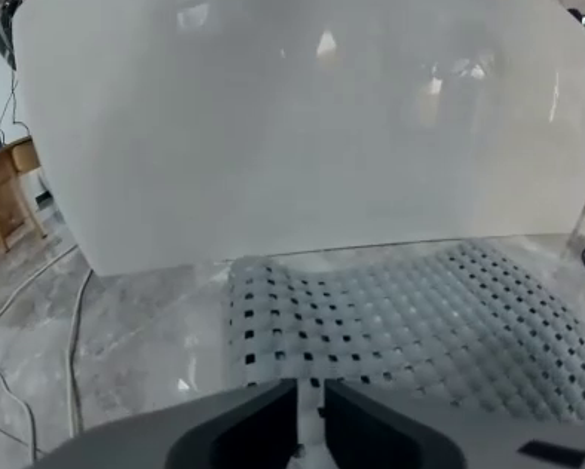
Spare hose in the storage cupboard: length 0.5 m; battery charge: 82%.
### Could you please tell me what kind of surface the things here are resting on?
They are on a shiny, grey, marbled floor.

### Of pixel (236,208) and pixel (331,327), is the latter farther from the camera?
No.

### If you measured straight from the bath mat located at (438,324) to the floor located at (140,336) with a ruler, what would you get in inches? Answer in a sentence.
The distance of the bath mat located at (438,324) from the floor located at (140,336) is about 16.3 inches.

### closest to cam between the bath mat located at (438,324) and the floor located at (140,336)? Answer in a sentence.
Looking at the bath mat located at (438,324) and the floor located at (140,336), what sits nearer the lens is the bath mat.

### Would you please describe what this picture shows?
A dark two-fingered gripper is in front of a grey woven mat with rows of holes, which lies on a marbled floor before a large glossy white panel, with pale cables and a wooden piece of furniture off to the left.

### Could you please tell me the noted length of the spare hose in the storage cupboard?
0.5 m

